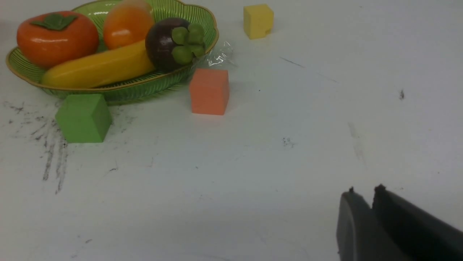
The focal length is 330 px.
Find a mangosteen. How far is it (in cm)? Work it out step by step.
Location: (174, 41)
Endpoints: (147, 53), (204, 30)
Span in the image = √((204 − 147)² + (53 − 30)²) = 61 px
Real span ≈ 6.9 cm
Distance = focal length × real span ÷ span in the image = 330 × 6.9 ÷ 61 = 37.3 cm
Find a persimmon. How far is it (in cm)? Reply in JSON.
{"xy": [56, 35], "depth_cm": 37.8}
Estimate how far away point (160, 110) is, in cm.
37.1
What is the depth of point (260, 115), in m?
0.36
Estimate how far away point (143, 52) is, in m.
0.39
